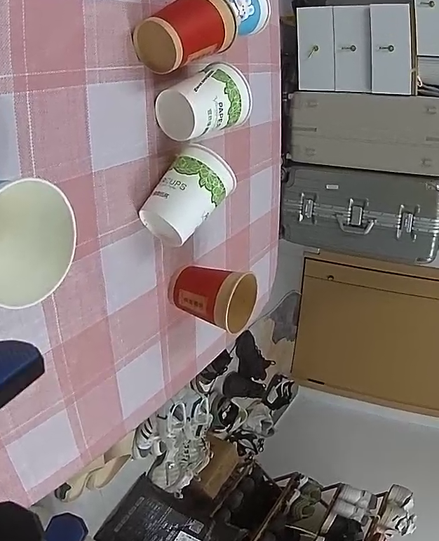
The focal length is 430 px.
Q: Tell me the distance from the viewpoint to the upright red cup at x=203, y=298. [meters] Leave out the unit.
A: 0.47
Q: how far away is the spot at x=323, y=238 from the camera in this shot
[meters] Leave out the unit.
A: 1.80
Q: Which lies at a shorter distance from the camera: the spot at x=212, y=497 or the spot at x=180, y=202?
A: spot at x=180, y=202
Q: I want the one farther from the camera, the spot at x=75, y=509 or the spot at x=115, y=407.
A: spot at x=75, y=509
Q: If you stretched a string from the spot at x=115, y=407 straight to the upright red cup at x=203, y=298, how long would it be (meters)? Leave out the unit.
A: 0.16
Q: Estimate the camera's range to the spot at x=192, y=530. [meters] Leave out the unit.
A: 1.40
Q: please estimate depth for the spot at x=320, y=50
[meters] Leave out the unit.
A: 1.53
